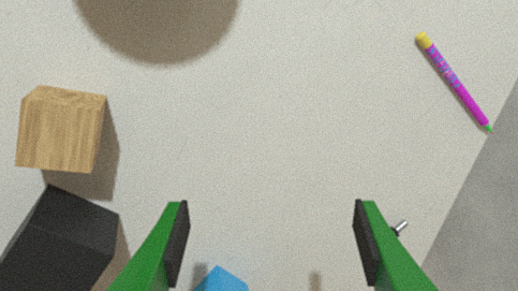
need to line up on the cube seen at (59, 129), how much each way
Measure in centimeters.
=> Left: 9.8 centimeters / up: 1.7 centimeters.
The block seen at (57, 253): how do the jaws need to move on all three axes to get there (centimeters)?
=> Left: 10.2 centimeters / down: 3.8 centimeters / forward: 1.5 centimeters.
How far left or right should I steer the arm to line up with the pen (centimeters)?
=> Right: 12.9 centimeters.
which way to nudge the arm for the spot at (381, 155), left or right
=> Right.
